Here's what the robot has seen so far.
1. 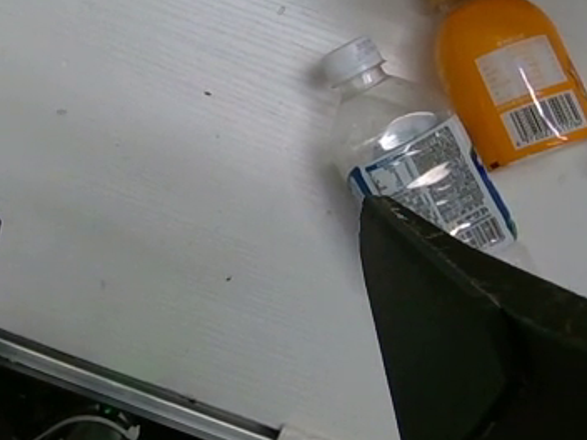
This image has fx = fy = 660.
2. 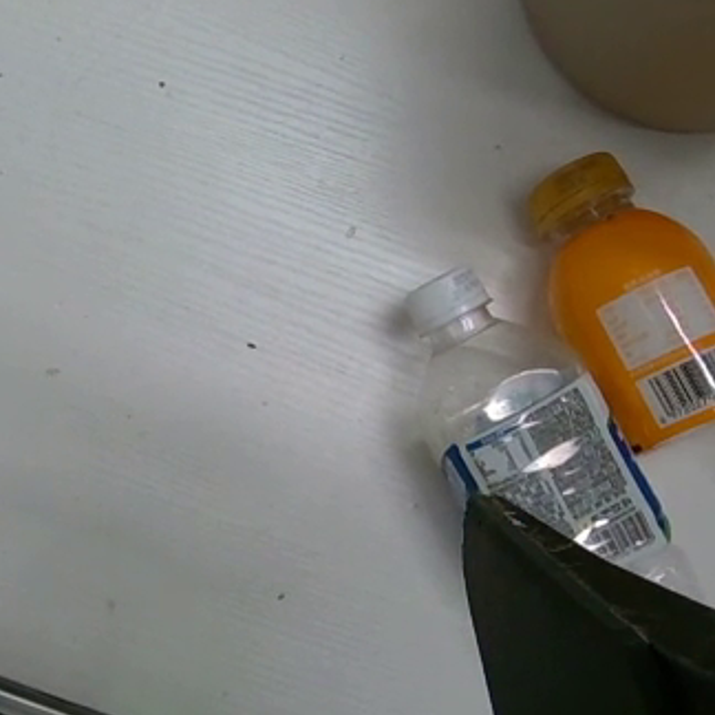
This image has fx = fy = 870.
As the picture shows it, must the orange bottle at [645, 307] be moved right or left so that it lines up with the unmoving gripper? left
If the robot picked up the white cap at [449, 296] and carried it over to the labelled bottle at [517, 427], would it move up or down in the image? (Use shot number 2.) down
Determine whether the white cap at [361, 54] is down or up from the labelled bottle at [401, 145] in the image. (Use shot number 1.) up
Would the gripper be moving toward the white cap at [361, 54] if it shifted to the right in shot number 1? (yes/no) Yes.
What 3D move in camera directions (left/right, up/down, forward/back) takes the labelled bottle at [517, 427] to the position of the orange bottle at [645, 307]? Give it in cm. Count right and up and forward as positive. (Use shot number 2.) [4.8, 4.4, 0.2]
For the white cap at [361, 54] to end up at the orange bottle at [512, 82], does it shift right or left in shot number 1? right
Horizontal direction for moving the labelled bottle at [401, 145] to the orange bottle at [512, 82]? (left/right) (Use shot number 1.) right
